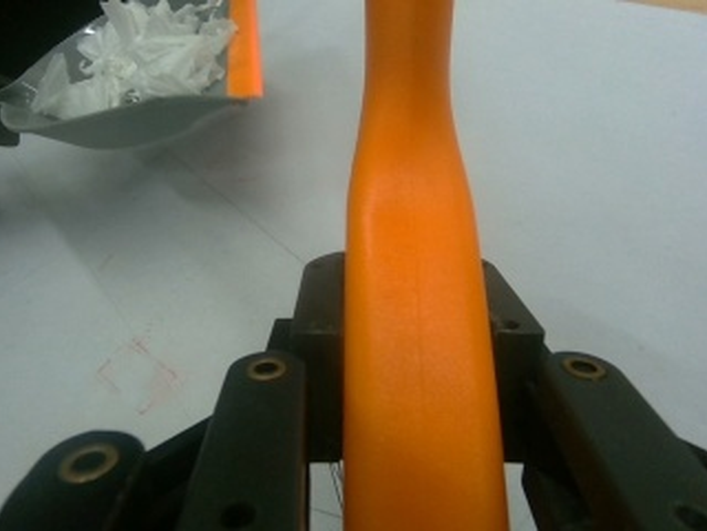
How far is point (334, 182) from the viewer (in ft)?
0.971

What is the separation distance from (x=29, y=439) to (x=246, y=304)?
12.3 cm

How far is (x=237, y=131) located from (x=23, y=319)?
18.7cm

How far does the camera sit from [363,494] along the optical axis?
66 mm

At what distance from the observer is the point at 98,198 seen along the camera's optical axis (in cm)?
34.6

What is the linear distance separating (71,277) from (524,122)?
0.968 ft

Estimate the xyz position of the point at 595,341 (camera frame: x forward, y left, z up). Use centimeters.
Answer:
(19.6, -9.9, -3.1)

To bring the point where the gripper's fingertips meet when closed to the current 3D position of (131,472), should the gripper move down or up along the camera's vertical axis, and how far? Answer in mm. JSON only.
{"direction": "down", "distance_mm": 18}

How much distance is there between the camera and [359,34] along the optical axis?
0.403m

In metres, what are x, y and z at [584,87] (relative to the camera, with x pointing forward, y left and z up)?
(0.295, -0.142, 0.110)

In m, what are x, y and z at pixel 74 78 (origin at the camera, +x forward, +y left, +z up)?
(0.293, 0.172, 0.115)

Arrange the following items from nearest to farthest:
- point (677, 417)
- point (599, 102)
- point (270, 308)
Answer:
1. point (677, 417)
2. point (270, 308)
3. point (599, 102)

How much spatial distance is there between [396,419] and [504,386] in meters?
0.021

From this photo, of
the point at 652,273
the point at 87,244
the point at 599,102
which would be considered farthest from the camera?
the point at 87,244

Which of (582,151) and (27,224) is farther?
(27,224)

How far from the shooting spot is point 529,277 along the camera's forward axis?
222 mm

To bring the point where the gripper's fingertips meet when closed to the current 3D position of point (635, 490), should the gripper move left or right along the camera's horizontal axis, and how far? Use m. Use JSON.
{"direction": "right", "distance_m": 0.020}

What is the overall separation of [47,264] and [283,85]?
8.44 inches

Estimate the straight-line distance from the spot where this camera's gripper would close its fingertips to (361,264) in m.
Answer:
0.032

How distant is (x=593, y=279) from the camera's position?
0.701ft

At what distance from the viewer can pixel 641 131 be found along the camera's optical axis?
26.1 cm

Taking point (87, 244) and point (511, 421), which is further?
point (87, 244)

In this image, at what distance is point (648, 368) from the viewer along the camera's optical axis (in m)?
0.185

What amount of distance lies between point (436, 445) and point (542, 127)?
0.852 ft

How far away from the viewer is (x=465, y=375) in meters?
0.071

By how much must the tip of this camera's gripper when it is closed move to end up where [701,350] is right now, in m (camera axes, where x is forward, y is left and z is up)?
(0.072, -0.125, -0.026)

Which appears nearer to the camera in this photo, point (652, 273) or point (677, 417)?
point (677, 417)
